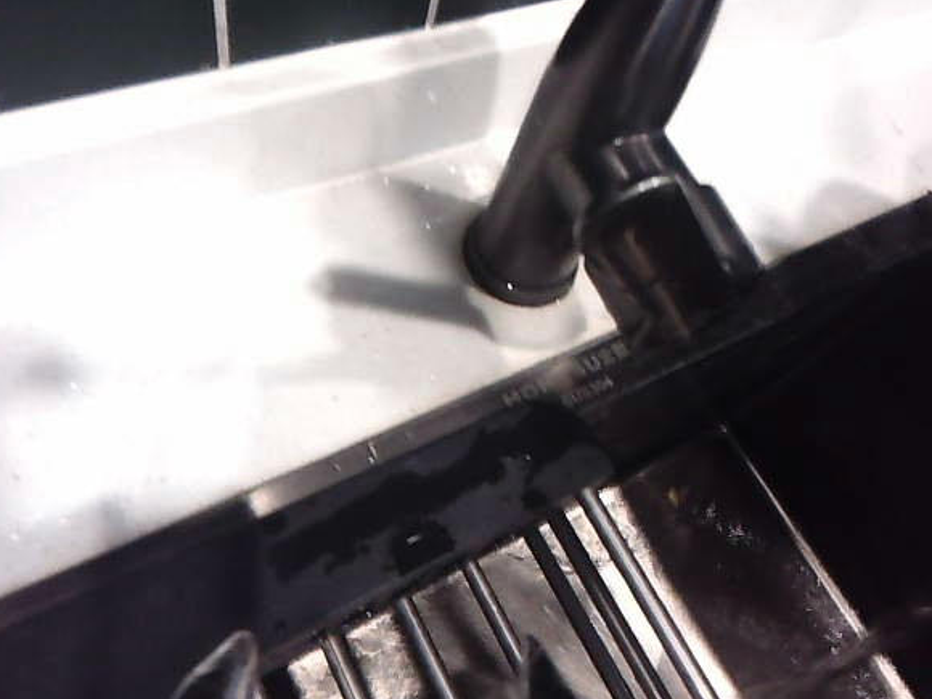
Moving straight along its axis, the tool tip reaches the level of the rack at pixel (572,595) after 16 cm.
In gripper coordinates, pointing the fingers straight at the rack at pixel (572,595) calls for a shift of 6 cm right and 15 cm down.
